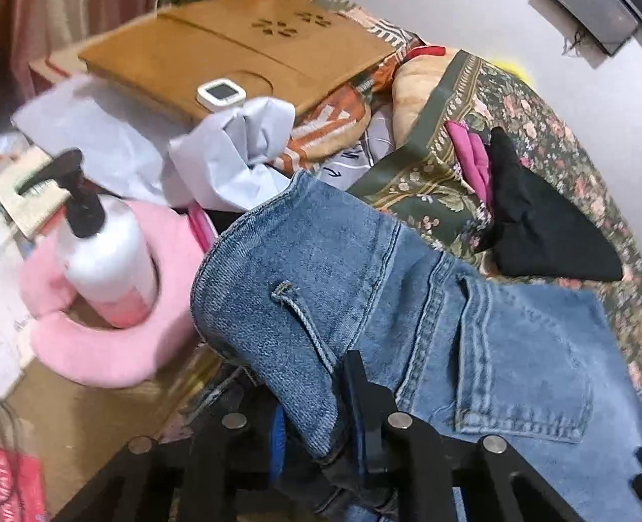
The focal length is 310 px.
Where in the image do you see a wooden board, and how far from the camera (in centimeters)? (233, 53), 34 centimeters
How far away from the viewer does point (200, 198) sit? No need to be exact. 26 centimeters
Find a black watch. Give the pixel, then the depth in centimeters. Black watch not visible
